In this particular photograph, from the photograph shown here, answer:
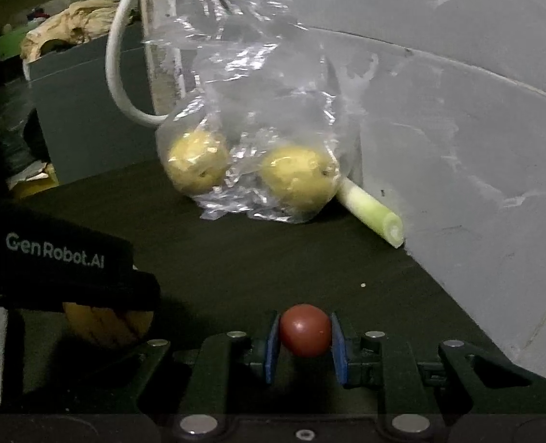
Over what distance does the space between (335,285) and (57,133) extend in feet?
3.284

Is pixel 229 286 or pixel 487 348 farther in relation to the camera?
pixel 229 286

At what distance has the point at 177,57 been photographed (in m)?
0.587

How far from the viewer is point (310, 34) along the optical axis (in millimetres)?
269

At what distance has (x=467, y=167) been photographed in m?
0.182

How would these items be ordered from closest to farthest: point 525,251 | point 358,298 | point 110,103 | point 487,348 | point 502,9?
point 502,9 < point 525,251 < point 487,348 < point 358,298 < point 110,103

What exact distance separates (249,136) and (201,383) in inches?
9.41

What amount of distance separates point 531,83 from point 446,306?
0.483ft

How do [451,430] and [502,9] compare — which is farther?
[502,9]

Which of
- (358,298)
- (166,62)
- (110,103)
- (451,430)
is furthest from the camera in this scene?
(110,103)

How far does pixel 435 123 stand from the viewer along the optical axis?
0.197 m

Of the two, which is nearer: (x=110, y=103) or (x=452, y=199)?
(x=452, y=199)

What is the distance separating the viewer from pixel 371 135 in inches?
10.55

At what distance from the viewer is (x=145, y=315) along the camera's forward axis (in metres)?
0.170

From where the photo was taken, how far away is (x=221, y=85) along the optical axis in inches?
10.57

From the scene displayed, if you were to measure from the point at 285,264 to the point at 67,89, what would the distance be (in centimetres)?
93.4

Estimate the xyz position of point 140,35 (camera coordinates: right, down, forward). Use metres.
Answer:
(-0.379, -0.519, 0.869)

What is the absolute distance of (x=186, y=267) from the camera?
257 millimetres

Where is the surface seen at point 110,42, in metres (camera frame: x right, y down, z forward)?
(-0.231, -0.248, 0.421)

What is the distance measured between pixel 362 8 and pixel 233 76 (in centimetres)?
11.1

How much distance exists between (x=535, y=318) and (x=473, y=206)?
74 mm

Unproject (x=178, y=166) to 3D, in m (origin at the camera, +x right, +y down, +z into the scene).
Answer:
(-0.083, -0.047, 0.304)

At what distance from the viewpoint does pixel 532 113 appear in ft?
0.425
